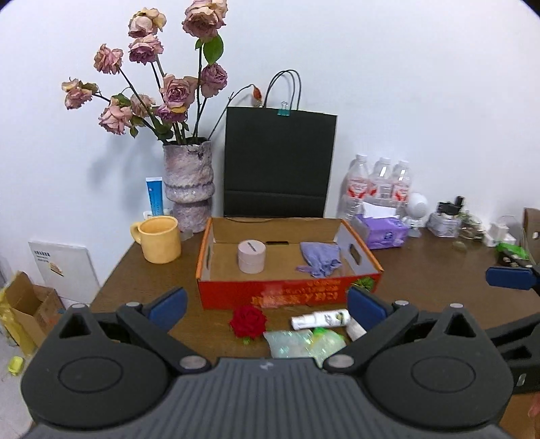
If the arm must stay on the far side of the lilac pouch located at [319, 258] from the yellow mug located at [159, 243], which side of the lilac pouch located at [319, 258] should it be on, left or right? Right.
If the goal is to get the yellow mug located at [159, 243] nearer the photo's vertical midline, should I tap its right or left side? Left.
Claim one: the pink round jar located at [251, 257] is longer than the black paper bag located at [278, 162]. Claim two: the pink round jar located at [251, 257] is shorter than the black paper bag located at [278, 162]. Which one can be rejected, claim two or claim one? Claim one.
